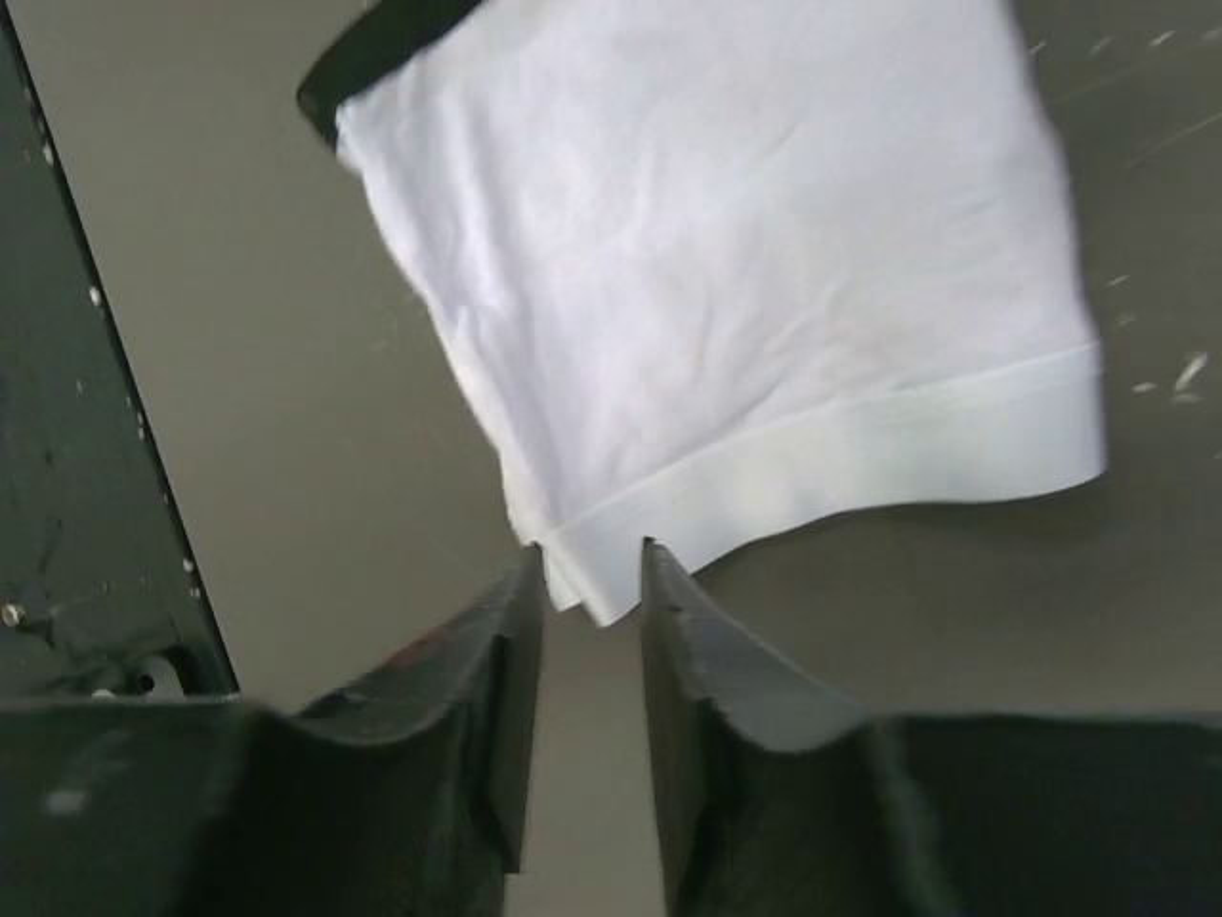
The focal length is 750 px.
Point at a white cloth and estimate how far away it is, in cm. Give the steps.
Position in the image: (739, 256)
Edge pixels: (443, 342), (1061, 160)
Size in pixels = √((1061 − 443)² + (342 − 160)²) = 644 px
True size ≈ 16.6 cm
Distance from the camera = focal length × true size ÷ size in pixels = 750 × 16.6 ÷ 644 = 19.3 cm
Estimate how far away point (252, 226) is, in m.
0.250
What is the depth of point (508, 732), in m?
0.094
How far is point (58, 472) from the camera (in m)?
0.274
